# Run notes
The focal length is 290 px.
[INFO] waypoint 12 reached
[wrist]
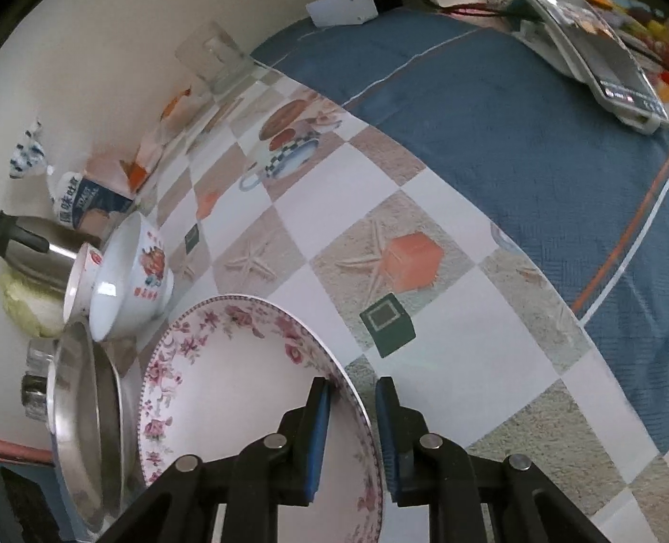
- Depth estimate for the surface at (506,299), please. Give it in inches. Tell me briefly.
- About 4.3 inches from the camera.
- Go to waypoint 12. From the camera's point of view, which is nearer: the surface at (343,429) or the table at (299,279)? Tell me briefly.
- The surface at (343,429) is nearer.
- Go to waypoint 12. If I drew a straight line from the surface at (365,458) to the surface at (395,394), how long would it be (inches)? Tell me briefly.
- They're about 1.2 inches apart.
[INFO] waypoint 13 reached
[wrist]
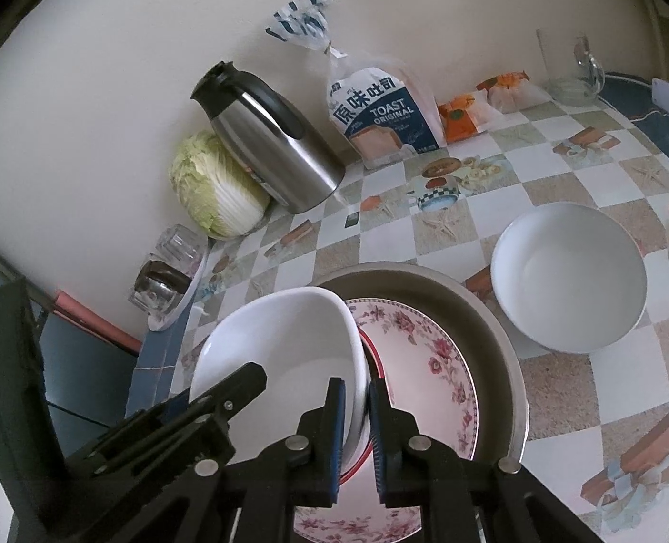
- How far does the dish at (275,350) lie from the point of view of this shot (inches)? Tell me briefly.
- Roughly 7.0 inches from the viewpoint.
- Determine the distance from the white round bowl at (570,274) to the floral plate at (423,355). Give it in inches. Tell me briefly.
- approx 5.1 inches
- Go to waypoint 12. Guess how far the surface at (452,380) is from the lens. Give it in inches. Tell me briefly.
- I'd say 4.3 inches.
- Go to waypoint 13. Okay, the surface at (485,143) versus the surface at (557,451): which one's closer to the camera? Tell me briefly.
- The surface at (557,451) is closer to the camera.
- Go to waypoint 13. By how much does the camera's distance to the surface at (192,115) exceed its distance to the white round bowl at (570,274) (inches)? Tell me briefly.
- The surface at (192,115) is farther by 11.9 inches.
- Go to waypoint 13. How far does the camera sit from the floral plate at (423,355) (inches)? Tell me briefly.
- Approximately 7.5 inches.
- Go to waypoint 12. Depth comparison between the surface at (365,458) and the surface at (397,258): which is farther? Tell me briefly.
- The surface at (397,258).
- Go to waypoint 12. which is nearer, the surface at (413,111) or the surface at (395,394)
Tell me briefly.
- The surface at (395,394), by the look of it.
